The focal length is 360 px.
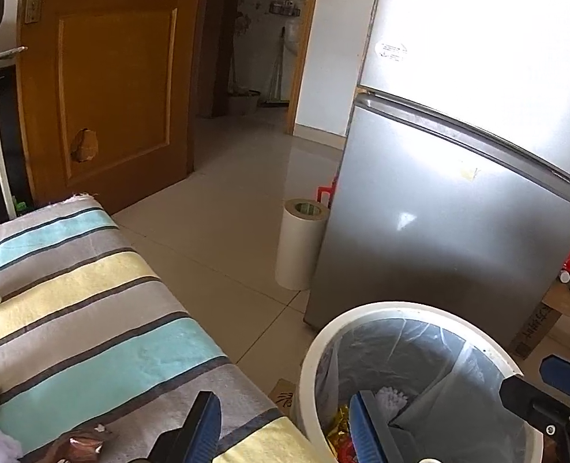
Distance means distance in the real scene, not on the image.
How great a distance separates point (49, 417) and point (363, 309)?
0.937ft

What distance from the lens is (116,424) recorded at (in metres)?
0.163

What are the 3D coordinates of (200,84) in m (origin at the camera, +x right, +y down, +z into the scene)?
(-0.660, -1.205, 2.625)

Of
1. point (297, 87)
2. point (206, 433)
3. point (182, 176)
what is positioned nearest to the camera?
point (206, 433)

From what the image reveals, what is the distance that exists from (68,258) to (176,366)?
0.166m

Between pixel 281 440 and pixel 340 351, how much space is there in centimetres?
16.8

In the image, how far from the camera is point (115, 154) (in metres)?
1.226

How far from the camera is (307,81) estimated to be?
2345 millimetres

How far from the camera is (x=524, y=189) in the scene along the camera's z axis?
504 millimetres

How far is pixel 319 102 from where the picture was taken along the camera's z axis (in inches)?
93.47

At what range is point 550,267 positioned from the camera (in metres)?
0.517

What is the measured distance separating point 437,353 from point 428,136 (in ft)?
1.242

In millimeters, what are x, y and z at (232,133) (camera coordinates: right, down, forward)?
(-363, -697, 2410)

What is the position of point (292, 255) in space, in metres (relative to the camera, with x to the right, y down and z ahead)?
(0.022, 0.069, 1.004)

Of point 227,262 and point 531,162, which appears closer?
point 531,162

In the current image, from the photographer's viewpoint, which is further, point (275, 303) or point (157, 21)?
point (157, 21)

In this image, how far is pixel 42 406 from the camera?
16.0 centimetres

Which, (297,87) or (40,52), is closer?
(40,52)

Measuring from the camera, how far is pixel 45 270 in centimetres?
26.7

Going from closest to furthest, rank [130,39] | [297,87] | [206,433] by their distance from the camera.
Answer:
[206,433] → [130,39] → [297,87]

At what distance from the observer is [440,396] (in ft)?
1.144

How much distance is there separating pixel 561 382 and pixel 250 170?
178.3 cm

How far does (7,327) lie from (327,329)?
27.5 centimetres
